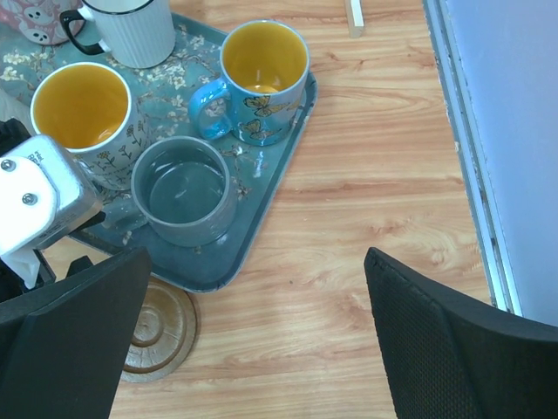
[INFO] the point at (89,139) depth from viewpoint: 411 millimeters
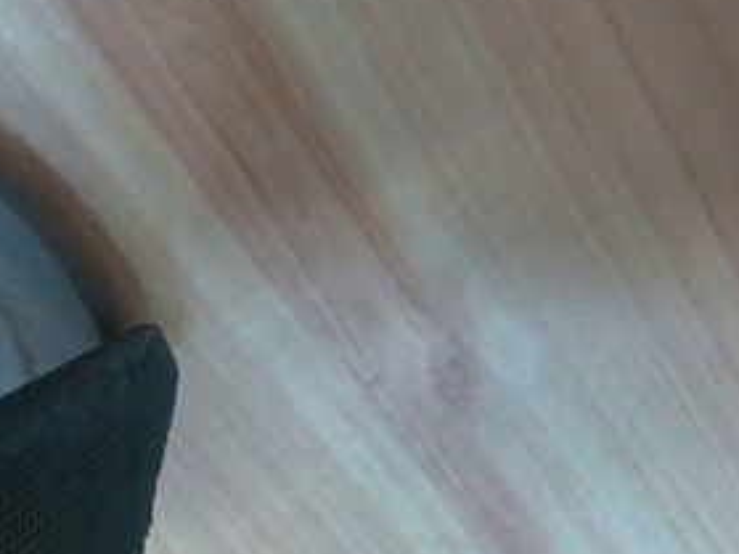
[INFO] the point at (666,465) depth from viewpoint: 172 millimeters
